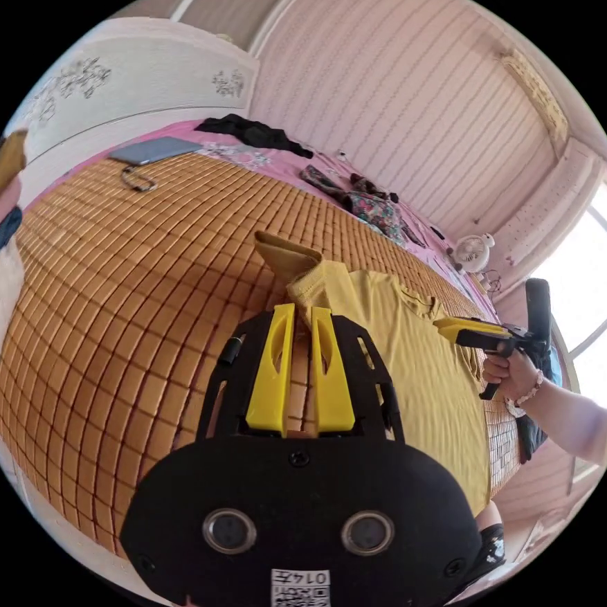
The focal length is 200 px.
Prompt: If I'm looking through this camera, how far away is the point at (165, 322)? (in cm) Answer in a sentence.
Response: The distance from the camera to the point at (165, 322) is 18.0 cm.

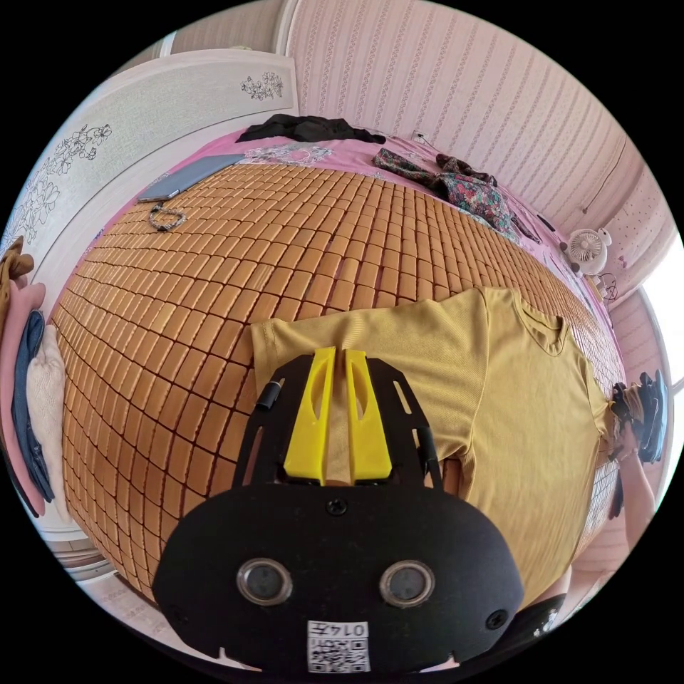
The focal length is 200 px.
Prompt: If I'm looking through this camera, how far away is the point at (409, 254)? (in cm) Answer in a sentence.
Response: The distance from the camera to the point at (409, 254) is 24.7 cm.

